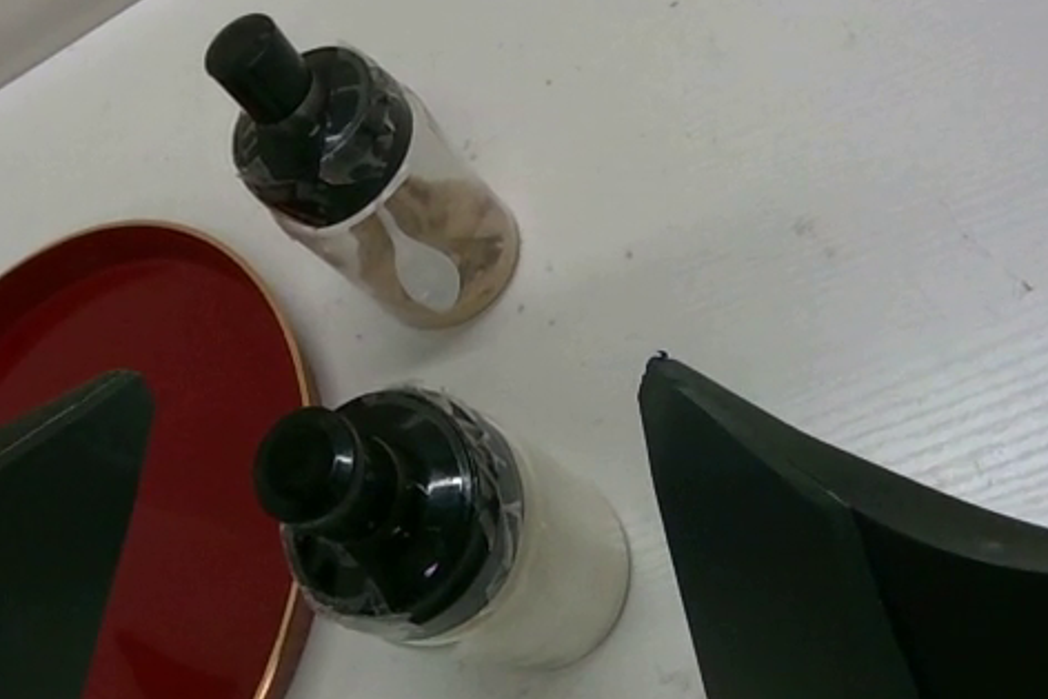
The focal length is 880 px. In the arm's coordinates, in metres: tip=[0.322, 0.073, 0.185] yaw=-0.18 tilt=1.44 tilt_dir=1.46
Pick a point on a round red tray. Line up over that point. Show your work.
Round red tray: at (207, 620)
Spot straight below the gripper: (660, 572)
Gap right in the picture: about -0.176 m
Gap up in the picture: about 0.001 m
Picture right, in the arm's axes = (cos(yaw), sin(yaw)) = (cos(-0.18), sin(-0.18)) = (0.984, -0.179)
Picture up, in the arm's axes = (-sin(yaw), cos(yaw)) = (0.179, 0.984)
Move = gap right * picture right + gap up * picture up = -0.176 * (0.984, -0.179) + 0.001 * (0.179, 0.984) = (-0.173, 0.032) m
Target = tip + move = (0.322, 0.073) + (-0.173, 0.032) = (0.149, 0.105) m
Length of the move = sqrt((-0.173)^2 + 0.032^2) = 0.176 m
Lined up to begin with (within 0.02 m)? 0.176 >= 0.02, so no
